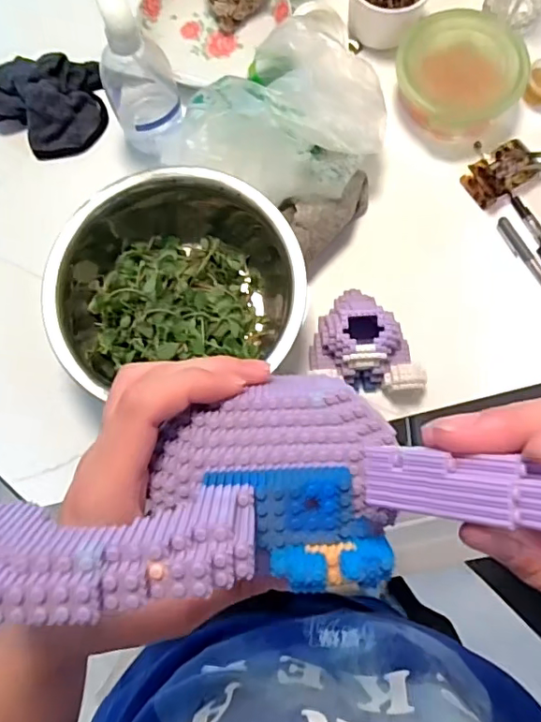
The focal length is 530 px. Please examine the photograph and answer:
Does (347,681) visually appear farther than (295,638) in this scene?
No

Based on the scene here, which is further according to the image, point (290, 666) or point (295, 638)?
point (295, 638)

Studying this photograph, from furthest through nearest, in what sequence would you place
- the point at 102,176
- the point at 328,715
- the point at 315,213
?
1. the point at 102,176
2. the point at 315,213
3. the point at 328,715

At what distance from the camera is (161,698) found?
329mm

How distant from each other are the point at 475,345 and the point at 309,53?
0.39 m

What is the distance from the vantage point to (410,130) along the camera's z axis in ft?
2.14

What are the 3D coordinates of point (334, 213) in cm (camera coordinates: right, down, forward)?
(7.0, -16.2, 57.8)

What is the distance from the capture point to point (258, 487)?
201mm

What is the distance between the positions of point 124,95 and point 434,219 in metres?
0.40

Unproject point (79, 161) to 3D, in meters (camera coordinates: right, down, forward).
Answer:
(-0.238, -0.248, 0.651)

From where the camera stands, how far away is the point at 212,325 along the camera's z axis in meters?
0.57

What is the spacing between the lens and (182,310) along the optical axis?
1.871ft

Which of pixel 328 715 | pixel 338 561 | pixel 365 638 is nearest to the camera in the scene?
pixel 338 561

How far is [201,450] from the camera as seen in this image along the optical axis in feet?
0.72

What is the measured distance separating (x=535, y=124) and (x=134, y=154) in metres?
0.50

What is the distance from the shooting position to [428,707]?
305 millimetres

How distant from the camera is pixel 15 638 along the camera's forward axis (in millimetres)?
234

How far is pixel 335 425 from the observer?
0.22 meters

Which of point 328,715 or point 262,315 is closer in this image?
point 328,715

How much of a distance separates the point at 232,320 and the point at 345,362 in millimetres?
130

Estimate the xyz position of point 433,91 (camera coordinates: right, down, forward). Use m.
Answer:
(0.201, -0.332, 0.647)

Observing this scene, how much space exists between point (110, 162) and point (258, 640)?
0.55 m

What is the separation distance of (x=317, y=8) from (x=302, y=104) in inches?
6.62
